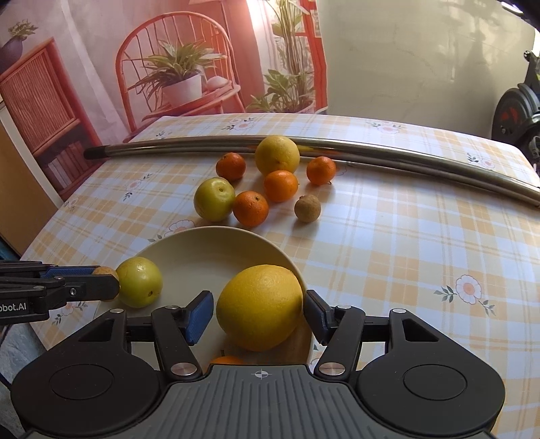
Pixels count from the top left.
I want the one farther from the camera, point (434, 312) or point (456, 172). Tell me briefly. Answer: Point (456, 172), I'd say.
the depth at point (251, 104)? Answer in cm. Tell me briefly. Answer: 90.2 centimeters or so.
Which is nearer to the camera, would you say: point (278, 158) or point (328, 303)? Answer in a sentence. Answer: Point (328, 303) is closest.
